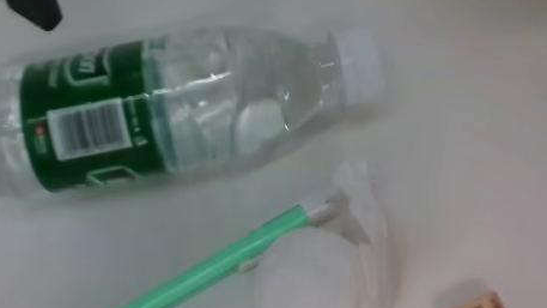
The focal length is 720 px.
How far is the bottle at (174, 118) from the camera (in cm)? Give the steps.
Physical size ~ 5.8 cm
Edges: (162, 37), (182, 173)
Apparent size = sqrt((182 - 162)**2 + (173 - 37)**2) = 137 px
Distance = focal length * physical size / apparent size = 720 * 5.8 / 137 = 30.5 cm
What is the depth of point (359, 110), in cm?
32.4
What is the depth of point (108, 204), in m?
0.330
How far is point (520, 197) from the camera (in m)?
0.295
